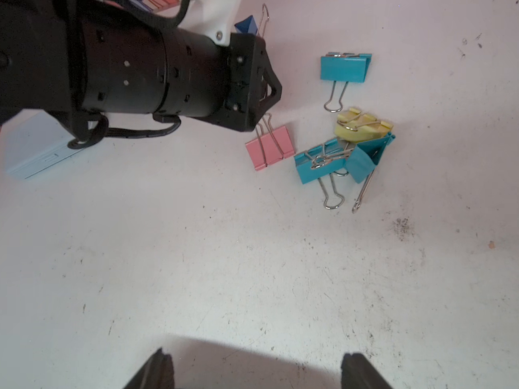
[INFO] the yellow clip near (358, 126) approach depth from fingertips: 0.230 meters.
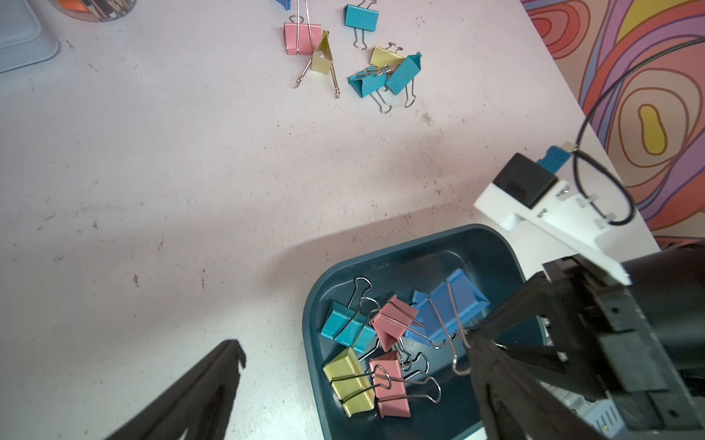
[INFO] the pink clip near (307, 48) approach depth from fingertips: 0.352 meters.
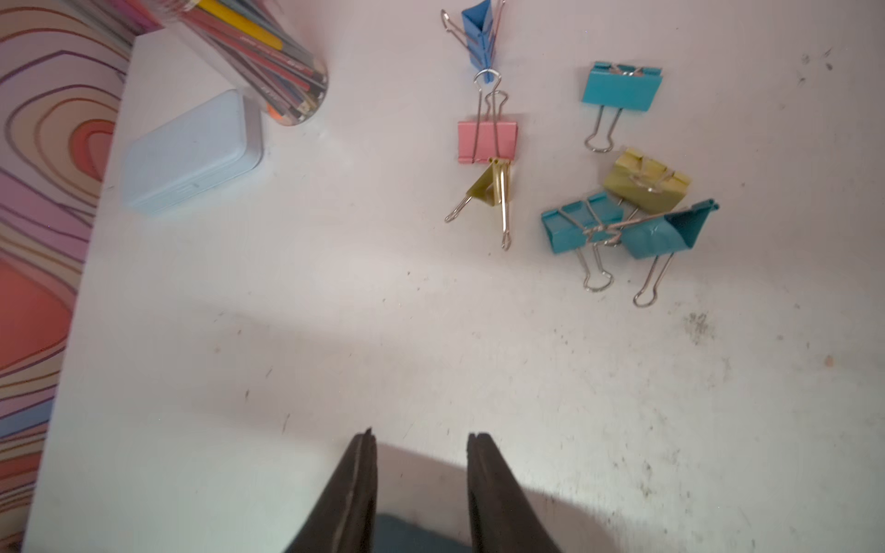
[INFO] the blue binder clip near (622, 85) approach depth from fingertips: 0.216 meters.
